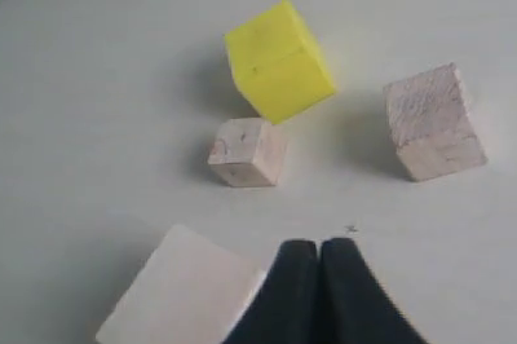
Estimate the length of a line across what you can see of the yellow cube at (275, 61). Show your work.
Real size ≈ 8.2 cm
Endpoints: (251, 21), (303, 109)
Size in the image = √((303 − 251)² + (109 − 21)²) = 102 px
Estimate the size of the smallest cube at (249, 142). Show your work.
Real size ≈ 5.6 cm
Endpoints: (239, 186), (256, 118)
Size in the image = √((256 − 239)² + (186 − 118)²) = 70 px
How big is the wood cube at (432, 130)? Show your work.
Real size ≈ 6.8 cm
Endpoints: (415, 76), (447, 173)
Size in the image = √((447 − 415)² + (173 − 76)²) = 102 px
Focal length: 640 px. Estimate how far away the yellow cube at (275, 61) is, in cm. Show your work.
Depth = focal length × real size / size in the image = 640 × 8.2 / 102 = 51.5 cm
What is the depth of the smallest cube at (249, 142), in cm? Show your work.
Depth = focal length × real size / size in the image = 640 × 5.6 / 70 = 51.2 cm
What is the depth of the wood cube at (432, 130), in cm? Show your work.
Depth = focal length × real size / size in the image = 640 × 6.8 / 102 = 42.7 cm
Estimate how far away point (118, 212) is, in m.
0.550
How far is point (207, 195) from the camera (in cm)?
51.6
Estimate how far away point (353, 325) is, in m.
0.085
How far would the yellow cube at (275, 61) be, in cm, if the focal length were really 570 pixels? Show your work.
Depth = focal length × real size / size in the image = 570 × 8.2 / 102 = 45.8 cm
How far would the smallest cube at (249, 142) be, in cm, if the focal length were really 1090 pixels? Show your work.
Depth = focal length × real size / size in the image = 1090 × 5.6 / 70 = 87.2 cm
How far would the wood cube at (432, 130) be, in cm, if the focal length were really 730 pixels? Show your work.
Depth = focal length × real size / size in the image = 730 × 6.8 / 102 = 48.7 cm
